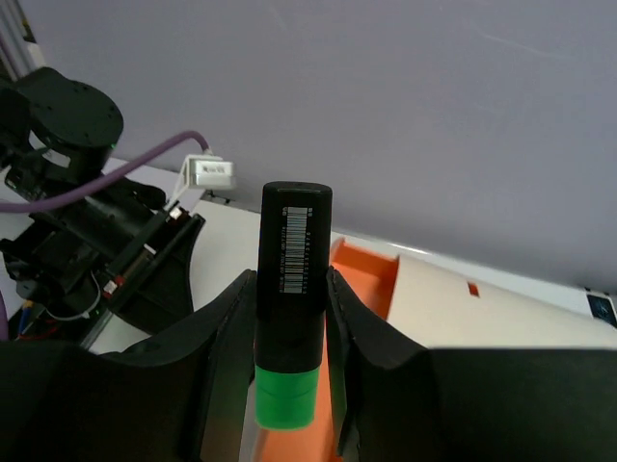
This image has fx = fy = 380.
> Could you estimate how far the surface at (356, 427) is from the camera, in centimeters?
The depth is 6.2cm.
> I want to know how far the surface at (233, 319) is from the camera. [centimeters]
I'd estimate 9.6cm.
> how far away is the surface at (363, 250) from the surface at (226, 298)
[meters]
Around 0.245m.
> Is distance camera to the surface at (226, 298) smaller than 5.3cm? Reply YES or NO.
NO
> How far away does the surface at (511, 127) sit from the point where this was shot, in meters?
Roughly 0.497m.
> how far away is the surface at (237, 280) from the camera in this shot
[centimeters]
13.2cm, roughly.
